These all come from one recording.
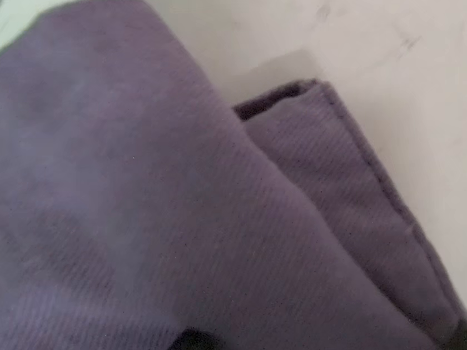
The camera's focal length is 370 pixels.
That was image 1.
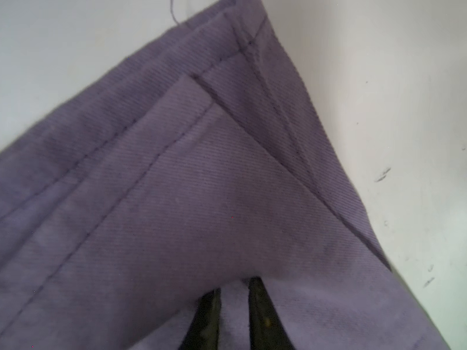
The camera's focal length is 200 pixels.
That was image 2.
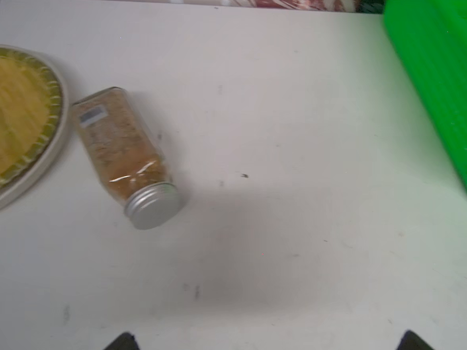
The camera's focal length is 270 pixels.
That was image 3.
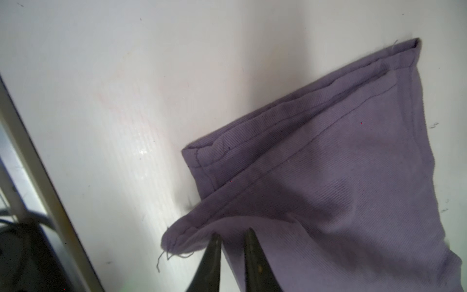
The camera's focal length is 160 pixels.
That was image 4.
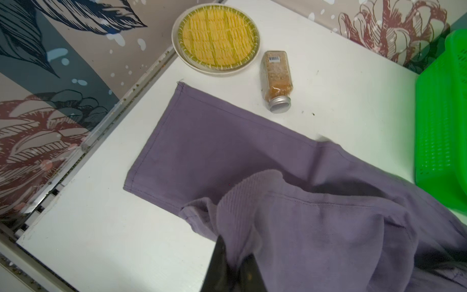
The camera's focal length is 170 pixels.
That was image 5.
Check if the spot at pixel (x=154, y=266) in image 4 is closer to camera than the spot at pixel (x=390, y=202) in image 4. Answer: yep
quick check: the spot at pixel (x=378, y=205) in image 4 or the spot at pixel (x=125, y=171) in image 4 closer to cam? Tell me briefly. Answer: The spot at pixel (x=125, y=171) in image 4, I think.
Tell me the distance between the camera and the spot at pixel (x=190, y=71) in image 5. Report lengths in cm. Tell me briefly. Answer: About 37.5 cm from the camera.
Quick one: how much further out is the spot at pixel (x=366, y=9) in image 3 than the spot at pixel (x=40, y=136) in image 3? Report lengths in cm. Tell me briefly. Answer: Around 15.4 cm deeper.
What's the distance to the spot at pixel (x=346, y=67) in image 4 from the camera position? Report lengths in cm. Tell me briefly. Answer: Around 13.8 cm.
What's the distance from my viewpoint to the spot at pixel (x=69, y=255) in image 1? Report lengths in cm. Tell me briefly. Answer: Depth: 11.4 cm.
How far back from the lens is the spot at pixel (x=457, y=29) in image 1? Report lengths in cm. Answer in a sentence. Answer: Its depth is about 10.4 cm.
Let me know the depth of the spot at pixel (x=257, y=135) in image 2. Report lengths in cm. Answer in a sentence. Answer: I'd say 8.9 cm.
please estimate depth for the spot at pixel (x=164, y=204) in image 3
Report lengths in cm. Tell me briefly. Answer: Roughly 21.8 cm.
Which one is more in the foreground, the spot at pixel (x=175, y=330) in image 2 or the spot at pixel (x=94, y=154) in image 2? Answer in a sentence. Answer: The spot at pixel (x=94, y=154) in image 2 is closer to the camera.
